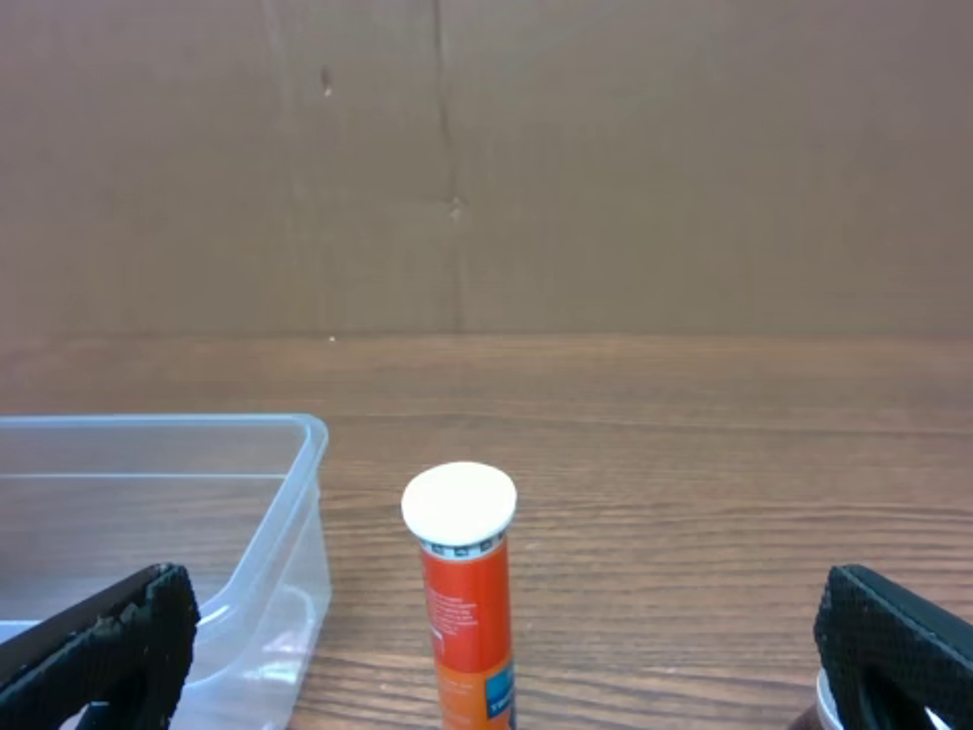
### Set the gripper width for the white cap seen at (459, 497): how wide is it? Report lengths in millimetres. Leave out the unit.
34

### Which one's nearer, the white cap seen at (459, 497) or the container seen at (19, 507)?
white cap

